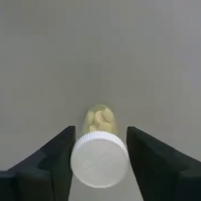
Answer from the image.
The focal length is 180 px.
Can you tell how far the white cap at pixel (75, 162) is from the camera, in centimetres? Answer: 7.9
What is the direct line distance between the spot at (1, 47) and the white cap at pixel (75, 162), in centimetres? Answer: 10.5
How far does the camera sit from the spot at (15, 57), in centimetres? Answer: 13.1
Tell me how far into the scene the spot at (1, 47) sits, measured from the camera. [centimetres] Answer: 13.0
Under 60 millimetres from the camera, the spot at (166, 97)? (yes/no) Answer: no
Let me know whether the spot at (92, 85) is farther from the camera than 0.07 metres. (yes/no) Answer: yes
